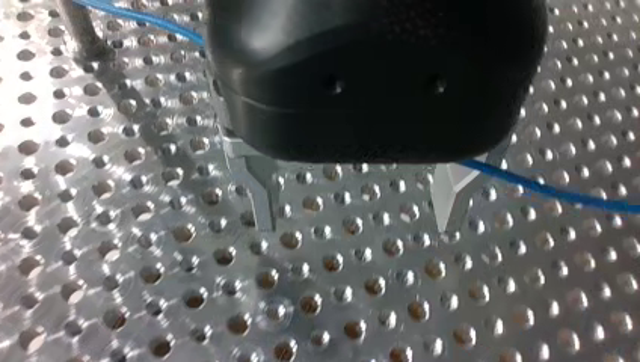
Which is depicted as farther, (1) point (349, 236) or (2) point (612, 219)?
(2) point (612, 219)

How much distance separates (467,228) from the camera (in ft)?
0.692

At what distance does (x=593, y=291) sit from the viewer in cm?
20.3

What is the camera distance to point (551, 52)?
0.282 meters

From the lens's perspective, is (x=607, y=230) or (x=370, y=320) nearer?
(x=370, y=320)

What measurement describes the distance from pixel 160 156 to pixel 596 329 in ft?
0.669

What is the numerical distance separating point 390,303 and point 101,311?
11.1cm

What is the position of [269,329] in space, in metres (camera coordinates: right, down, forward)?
(-0.021, 0.052, 0.176)

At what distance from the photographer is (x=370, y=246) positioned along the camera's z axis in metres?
0.200

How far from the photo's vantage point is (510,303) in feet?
0.640

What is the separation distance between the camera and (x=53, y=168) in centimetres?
19.9

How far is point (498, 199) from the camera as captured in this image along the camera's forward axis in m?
0.221

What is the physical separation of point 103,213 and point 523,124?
8.35 inches

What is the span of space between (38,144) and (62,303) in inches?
3.02

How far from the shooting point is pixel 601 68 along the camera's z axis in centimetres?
28.0

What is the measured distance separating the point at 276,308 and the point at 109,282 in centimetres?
6.5

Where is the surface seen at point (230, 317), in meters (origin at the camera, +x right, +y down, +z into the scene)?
(-0.036, 0.047, 0.176)

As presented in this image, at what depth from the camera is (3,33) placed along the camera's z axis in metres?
0.232

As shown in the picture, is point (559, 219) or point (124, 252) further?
point (559, 219)

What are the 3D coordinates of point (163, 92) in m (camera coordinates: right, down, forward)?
(-0.079, -0.051, 0.227)

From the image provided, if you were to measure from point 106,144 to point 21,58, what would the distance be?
69mm
